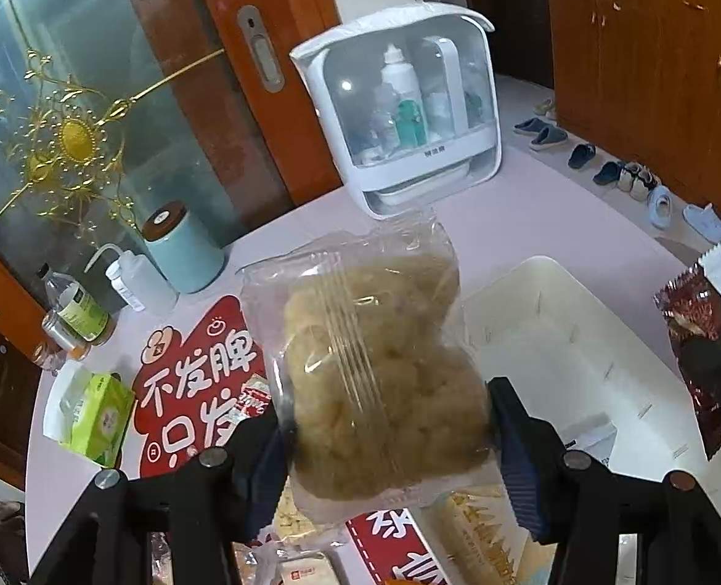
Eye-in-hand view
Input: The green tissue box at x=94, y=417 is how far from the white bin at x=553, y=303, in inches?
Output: approximately 23.9in
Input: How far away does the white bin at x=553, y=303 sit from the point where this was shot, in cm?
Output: approximately 36.9cm
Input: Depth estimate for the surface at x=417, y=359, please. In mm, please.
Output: approximately 96mm
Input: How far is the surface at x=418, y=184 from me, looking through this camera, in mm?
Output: approximately 551mm
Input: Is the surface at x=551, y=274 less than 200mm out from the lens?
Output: no
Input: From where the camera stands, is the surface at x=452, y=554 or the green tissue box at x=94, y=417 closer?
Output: the surface at x=452, y=554
